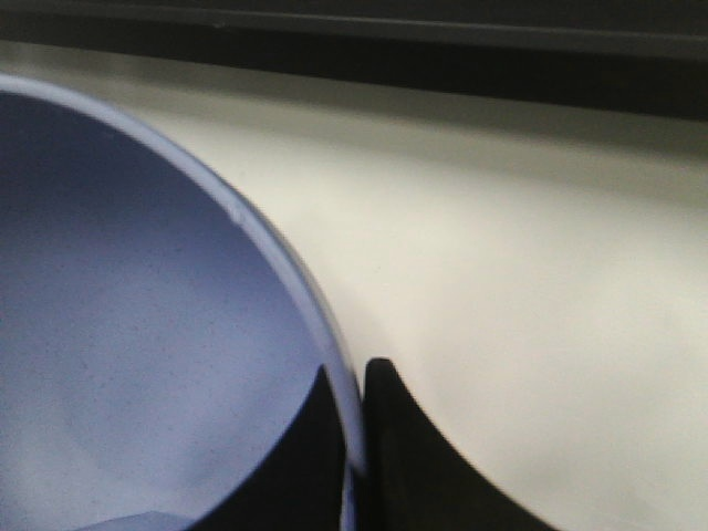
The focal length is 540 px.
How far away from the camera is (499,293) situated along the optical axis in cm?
31.3

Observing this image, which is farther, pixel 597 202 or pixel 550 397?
pixel 550 397

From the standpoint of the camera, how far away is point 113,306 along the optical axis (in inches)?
5.68

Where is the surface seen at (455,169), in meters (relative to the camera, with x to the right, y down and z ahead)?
(0.054, -0.047, 0.301)

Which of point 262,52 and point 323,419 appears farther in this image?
point 262,52

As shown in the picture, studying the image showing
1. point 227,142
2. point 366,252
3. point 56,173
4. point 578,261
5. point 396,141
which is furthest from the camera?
point 227,142

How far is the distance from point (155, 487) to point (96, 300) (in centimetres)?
5.2

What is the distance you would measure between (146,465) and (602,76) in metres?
0.194

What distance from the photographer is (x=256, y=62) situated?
264 millimetres

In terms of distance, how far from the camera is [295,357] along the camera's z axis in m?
0.138

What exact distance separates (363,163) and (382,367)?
234mm

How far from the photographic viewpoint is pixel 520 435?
33.7 centimetres

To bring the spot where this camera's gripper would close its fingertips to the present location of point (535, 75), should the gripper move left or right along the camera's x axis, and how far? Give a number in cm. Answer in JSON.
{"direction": "right", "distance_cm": 6.6}

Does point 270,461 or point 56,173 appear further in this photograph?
point 56,173

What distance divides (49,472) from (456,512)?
13.0 centimetres

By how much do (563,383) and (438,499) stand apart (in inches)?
10.71

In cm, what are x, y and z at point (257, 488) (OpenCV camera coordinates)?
(-1.3, 3.0, 7.1)

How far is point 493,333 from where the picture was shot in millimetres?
324

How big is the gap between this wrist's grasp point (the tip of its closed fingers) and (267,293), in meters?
0.038

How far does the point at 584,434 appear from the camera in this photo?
317 millimetres

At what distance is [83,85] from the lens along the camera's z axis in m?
0.418

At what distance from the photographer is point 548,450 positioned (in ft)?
1.089

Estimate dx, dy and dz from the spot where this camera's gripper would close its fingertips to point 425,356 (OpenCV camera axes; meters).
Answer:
(0.043, 0.035, 0.235)

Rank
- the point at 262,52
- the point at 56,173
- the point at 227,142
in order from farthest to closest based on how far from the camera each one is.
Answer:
1. the point at 227,142
2. the point at 262,52
3. the point at 56,173

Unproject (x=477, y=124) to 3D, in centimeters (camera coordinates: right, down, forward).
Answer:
(6.3, -6.8, 28.7)

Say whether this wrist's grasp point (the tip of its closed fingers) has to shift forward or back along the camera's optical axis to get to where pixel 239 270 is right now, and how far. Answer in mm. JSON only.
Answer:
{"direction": "forward", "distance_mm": 20}
